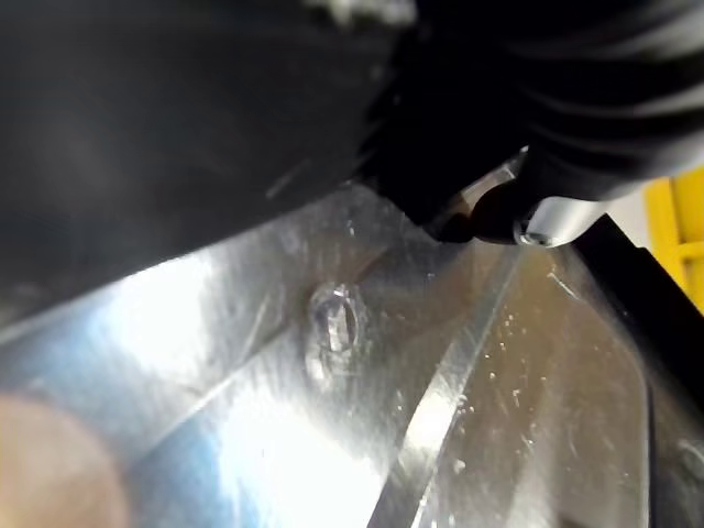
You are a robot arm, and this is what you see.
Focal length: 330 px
### Depth to pixel (624, 154), please. (in inches) Format: JSON
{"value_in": 4.1}

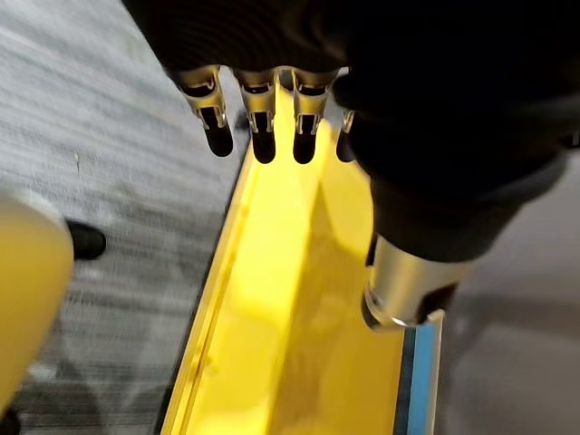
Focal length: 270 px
### Depth to pixel (5, 318), please. (in inches) Format: JSON
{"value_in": 4.4}

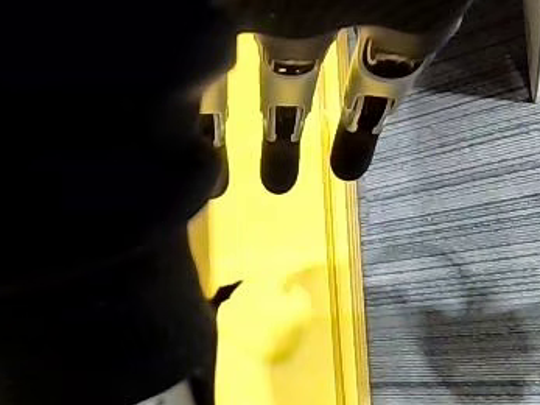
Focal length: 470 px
### Depth to pixel (212, 165), please. (in inches) Format: JSON
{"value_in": 2.6}

